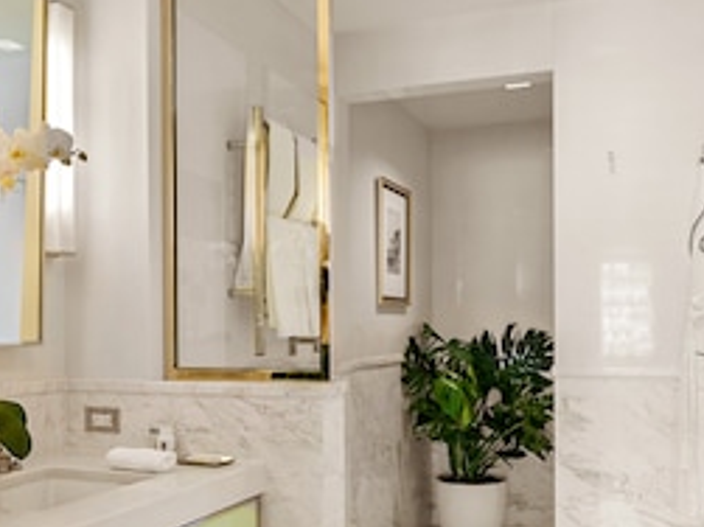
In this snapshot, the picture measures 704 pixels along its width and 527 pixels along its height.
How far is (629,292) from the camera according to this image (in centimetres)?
321

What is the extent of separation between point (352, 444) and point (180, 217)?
5.84 ft

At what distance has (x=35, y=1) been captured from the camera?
7.58 feet

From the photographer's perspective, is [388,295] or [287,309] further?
[388,295]

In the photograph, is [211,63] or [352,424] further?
[352,424]

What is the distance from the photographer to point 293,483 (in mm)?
2094

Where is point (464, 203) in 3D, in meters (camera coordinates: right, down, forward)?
(0.70, -0.35, 5.32)

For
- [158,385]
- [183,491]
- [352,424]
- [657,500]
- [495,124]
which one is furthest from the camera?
[495,124]

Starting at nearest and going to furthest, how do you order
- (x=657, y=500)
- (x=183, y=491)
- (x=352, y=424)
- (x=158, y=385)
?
(x=183, y=491) < (x=158, y=385) < (x=657, y=500) < (x=352, y=424)

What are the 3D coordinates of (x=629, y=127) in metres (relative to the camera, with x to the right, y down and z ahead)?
(1.04, -0.49, 3.27)

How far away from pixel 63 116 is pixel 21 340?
635mm

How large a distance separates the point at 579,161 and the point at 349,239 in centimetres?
118

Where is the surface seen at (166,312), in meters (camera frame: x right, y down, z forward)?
(-0.52, 0.15, 2.31)

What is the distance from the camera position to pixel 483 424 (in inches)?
180

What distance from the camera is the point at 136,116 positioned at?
2.36m

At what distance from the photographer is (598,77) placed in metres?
3.34

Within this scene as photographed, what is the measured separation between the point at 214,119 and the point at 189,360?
68 centimetres

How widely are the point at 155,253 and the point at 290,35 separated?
2.33 feet

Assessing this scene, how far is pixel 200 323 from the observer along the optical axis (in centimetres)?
231

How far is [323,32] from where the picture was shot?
2.37m

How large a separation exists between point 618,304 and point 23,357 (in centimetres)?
216

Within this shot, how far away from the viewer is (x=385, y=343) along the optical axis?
14.5 ft
